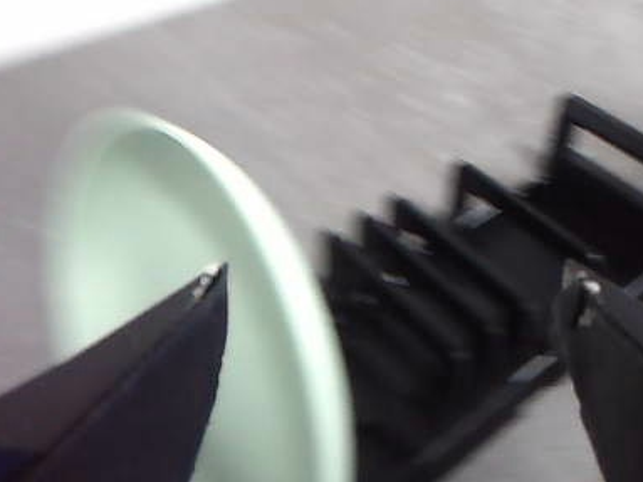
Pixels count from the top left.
The approach-axis offset between the TCP and the pale green plate near (153, 209) is 18.3 cm.
With respect to the gripper tips, the lateral displacement of the pale green plate near (153, 209) is 10.4 cm left.
